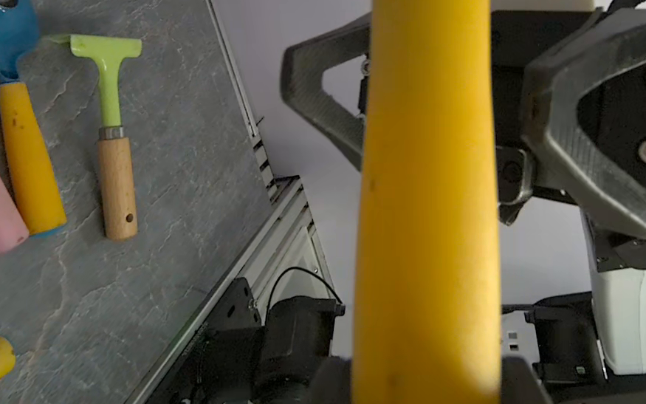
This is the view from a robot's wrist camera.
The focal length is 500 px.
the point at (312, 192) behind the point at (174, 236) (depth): 28.3 cm
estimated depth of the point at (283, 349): 47.7 cm
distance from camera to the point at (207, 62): 60.8 cm
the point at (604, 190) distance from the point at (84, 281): 41.6 cm
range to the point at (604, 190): 11.0 cm
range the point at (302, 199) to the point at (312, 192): 2.3 cm
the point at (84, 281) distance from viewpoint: 44.2 cm
